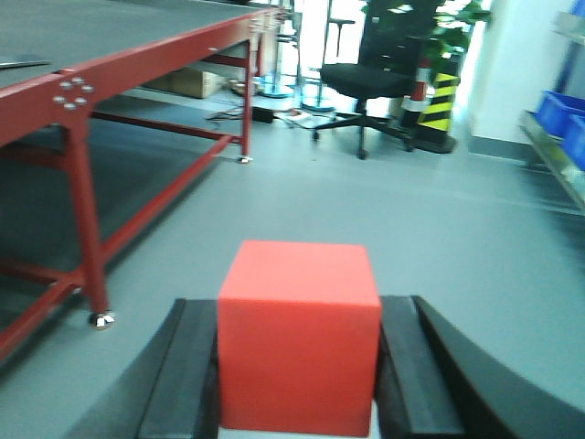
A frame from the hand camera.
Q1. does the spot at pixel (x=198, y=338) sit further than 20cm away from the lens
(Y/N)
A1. N.

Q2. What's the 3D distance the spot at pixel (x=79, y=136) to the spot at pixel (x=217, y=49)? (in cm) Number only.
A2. 86.4

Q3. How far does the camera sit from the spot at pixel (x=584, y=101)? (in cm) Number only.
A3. 235.2

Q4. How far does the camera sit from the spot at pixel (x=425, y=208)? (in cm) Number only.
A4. 227.5

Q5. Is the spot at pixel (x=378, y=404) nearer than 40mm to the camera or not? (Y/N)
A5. N.

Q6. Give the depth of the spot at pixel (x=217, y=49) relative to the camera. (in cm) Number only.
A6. 178.3

